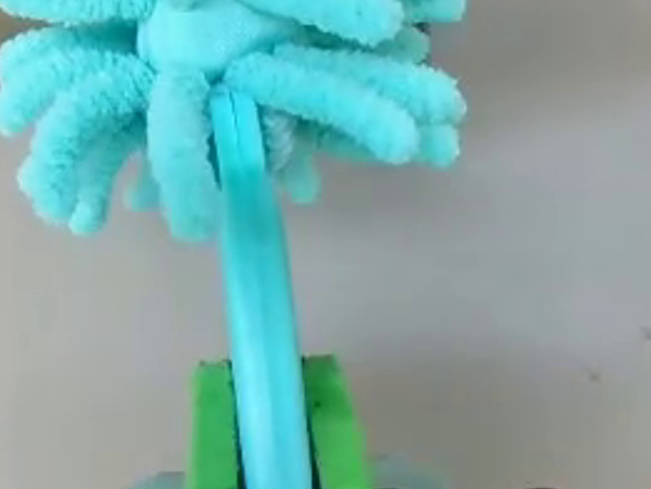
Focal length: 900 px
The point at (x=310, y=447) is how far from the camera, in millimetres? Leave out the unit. 137
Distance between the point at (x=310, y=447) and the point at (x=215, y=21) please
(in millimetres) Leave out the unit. 70
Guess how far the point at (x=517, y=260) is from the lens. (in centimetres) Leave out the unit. 34.6
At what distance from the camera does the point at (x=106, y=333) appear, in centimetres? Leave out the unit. 36.0
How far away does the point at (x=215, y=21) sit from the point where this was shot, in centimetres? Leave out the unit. 14.2
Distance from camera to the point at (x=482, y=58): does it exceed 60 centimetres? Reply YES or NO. NO.
